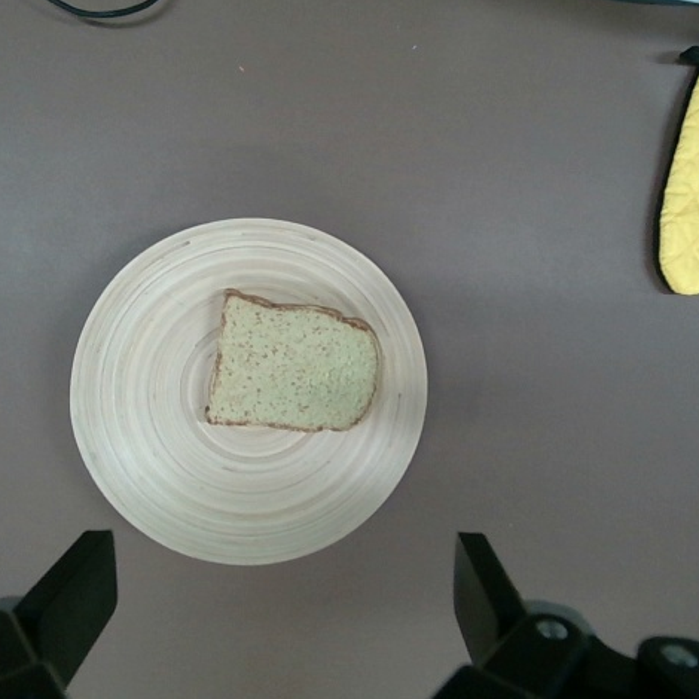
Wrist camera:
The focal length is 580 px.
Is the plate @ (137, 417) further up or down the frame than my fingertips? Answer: The plate @ (137, 417) is further up in the frame.
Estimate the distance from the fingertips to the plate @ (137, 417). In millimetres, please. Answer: I estimate 363 millimeters.
